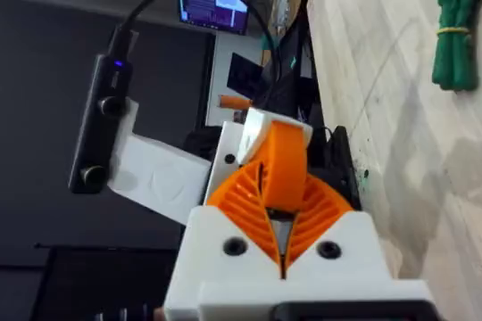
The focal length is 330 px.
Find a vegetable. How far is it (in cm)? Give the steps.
Location: (456, 45)
Edges: (437, 45), (474, 45)
Apparent size = 474 - 437 = 37 px
Real size ≈ 2.8 cm
Distance = focal length × real size / apparent size = 330 × 2.8 / 37 = 25.0 cm
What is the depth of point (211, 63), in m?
1.933
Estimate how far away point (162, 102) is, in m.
1.848
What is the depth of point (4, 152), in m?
1.735
